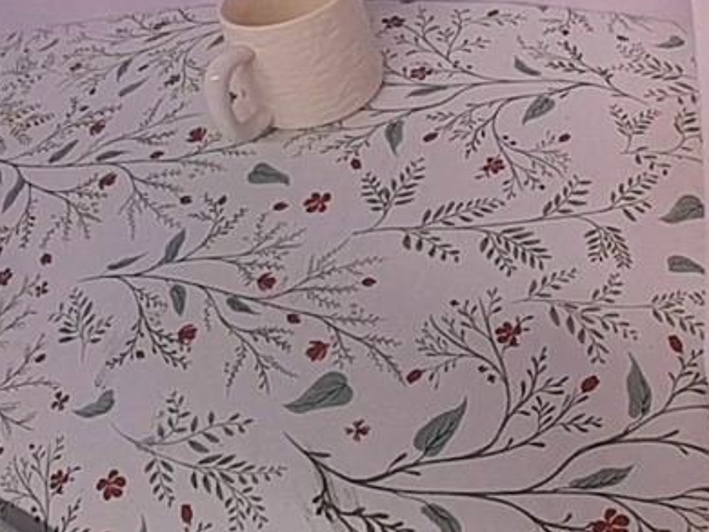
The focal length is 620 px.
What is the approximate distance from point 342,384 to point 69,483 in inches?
6.22

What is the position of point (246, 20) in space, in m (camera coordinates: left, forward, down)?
(0.072, 0.395, -0.167)

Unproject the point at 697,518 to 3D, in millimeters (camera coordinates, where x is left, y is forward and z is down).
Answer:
(-150, 226, 107)

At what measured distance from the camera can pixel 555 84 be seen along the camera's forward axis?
0.395m

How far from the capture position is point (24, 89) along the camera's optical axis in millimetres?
553

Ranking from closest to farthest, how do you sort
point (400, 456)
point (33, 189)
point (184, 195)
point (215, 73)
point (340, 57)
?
1. point (400, 456)
2. point (215, 73)
3. point (340, 57)
4. point (184, 195)
5. point (33, 189)

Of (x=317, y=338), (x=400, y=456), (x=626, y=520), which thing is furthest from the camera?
(x=317, y=338)

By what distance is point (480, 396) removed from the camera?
0.281 m

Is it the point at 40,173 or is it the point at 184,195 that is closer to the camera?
the point at 184,195

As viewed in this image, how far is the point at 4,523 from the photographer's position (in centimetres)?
28.5

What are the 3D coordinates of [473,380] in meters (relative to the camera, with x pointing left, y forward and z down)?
(-0.056, 0.286, 0.054)

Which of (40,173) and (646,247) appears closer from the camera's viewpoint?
(646,247)

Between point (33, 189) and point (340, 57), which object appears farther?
point (33, 189)

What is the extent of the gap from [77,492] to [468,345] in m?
0.218

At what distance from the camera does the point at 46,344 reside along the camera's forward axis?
35.3 centimetres

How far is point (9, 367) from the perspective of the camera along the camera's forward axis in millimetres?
348

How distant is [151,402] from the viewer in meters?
0.314

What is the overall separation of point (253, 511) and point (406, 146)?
235 millimetres

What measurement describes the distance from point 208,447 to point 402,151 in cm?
21.1

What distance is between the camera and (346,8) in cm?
35.9

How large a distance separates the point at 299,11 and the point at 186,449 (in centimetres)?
29.6

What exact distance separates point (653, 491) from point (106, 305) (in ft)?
1.042

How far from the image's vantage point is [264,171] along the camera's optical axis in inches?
15.63
